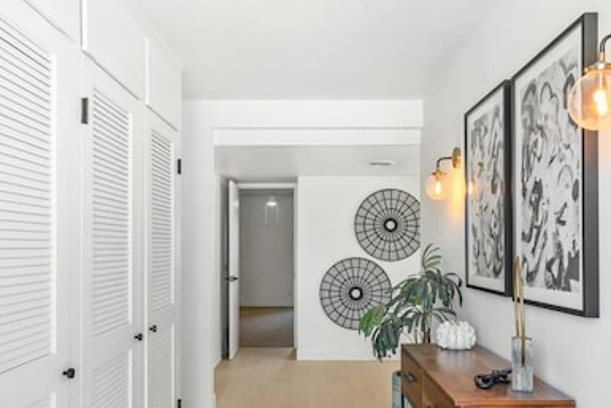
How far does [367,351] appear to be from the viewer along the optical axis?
6134 millimetres

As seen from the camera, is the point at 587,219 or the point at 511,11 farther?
the point at 511,11

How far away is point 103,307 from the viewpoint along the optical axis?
2.11 metres

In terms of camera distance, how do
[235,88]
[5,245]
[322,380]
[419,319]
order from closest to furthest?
[5,245] < [419,319] < [235,88] < [322,380]

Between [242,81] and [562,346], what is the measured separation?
279 cm

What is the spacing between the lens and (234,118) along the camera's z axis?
4.23 m

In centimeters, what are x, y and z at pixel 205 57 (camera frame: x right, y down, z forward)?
(-63, -91, 333)

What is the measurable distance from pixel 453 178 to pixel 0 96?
8.18ft

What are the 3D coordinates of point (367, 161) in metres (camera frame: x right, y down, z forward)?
(0.61, -0.41, 5.18)

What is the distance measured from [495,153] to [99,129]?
5.82 feet

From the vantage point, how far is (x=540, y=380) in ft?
6.42

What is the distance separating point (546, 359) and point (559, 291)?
0.31m

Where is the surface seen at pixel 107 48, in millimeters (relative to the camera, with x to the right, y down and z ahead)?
(-841, -652, 2251)

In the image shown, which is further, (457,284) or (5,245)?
(457,284)

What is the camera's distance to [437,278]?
2.90 m

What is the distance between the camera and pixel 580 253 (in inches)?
66.4

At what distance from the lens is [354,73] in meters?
3.62

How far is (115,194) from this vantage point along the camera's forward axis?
227 cm

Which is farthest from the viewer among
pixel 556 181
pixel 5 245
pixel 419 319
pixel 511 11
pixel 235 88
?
pixel 235 88

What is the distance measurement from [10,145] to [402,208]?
522cm

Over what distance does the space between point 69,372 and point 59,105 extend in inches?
36.5

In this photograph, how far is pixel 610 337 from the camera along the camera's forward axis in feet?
5.08

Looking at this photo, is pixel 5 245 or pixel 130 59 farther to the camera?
pixel 130 59
